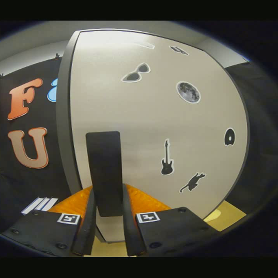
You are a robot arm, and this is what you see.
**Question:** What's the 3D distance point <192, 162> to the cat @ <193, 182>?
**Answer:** 4.8 cm

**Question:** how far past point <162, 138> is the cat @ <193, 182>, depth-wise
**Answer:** 3.2 cm

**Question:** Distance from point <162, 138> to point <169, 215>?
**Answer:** 11.7 cm

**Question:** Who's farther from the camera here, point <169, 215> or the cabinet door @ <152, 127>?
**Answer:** the cabinet door @ <152, 127>

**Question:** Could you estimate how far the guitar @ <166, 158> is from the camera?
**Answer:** 17.9 cm

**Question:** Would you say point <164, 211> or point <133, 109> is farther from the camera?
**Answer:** point <133, 109>

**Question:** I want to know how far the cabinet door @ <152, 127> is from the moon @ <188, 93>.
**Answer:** 9.1 cm

